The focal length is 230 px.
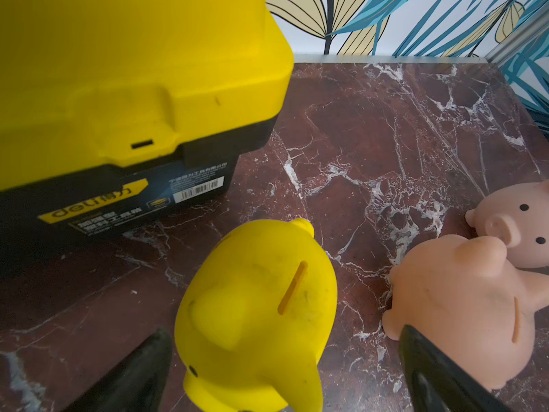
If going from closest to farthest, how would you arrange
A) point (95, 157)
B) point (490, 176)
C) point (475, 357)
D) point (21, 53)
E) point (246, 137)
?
point (21, 53) → point (95, 157) → point (246, 137) → point (475, 357) → point (490, 176)

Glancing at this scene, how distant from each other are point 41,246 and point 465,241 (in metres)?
0.331

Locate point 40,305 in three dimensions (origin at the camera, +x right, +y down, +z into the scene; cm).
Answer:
(-17.1, 6.8, 17.7)

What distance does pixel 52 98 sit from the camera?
72 mm

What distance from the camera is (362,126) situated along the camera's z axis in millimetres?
335

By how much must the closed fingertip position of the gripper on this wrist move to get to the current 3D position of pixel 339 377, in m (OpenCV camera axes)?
(0.058, 0.101, 0.120)

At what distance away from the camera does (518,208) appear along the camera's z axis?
260 millimetres

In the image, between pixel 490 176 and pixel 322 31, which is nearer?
pixel 322 31

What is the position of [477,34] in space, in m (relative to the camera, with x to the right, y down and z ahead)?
(0.453, -0.359, 0.492)

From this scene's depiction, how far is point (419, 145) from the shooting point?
358 mm

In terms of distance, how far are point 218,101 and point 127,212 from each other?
0.392 feet

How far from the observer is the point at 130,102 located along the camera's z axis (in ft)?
0.275

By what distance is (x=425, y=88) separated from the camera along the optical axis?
418 mm

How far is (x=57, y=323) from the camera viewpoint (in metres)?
0.176

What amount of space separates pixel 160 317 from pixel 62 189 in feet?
0.437

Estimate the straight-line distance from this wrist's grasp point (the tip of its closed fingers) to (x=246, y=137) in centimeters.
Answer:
9.4

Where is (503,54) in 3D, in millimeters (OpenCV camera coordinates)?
(584, -361, 559)

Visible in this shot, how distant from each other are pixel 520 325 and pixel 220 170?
0.260 metres

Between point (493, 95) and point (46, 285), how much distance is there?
78.1 centimetres

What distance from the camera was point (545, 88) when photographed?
0.520m

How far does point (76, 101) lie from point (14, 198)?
0.155ft

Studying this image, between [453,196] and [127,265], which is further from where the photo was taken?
[453,196]

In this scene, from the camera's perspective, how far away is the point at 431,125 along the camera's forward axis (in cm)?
38.5

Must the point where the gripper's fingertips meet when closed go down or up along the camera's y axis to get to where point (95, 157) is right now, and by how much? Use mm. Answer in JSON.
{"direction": "up", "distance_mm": 67}

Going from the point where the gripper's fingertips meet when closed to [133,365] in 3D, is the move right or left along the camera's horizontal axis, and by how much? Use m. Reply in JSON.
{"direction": "left", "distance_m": 0.049}

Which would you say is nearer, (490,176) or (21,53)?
(21,53)

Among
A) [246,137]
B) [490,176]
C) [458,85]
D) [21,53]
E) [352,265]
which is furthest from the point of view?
[458,85]
